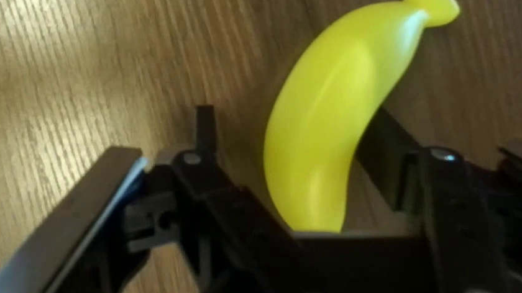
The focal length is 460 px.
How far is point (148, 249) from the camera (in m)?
0.116
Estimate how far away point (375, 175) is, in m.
0.148
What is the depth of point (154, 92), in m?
0.180
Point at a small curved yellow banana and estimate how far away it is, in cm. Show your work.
Location: (352, 65)
Endpoints: (281, 213), (397, 1)
Apparent size = √((397 - 281)² + (213 - 1)²) = 242 px
Real size ≈ 8.5 cm
Distance = focal length · real size / apparent size = 460 · 8.5 / 242 = 16.2 cm
